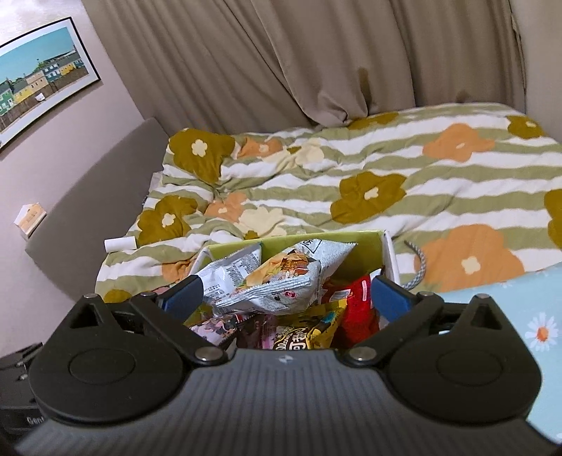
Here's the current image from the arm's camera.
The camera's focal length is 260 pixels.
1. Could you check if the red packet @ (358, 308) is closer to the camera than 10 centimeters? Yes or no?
no
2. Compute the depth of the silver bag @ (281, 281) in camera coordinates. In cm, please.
22.2 centimeters
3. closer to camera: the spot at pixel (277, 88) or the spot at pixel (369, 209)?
the spot at pixel (369, 209)
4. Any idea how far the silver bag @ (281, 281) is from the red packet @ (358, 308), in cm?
10.2 centimeters
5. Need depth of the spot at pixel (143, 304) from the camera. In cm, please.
8.1 centimeters
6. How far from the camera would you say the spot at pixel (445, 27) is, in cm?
77.8 centimeters
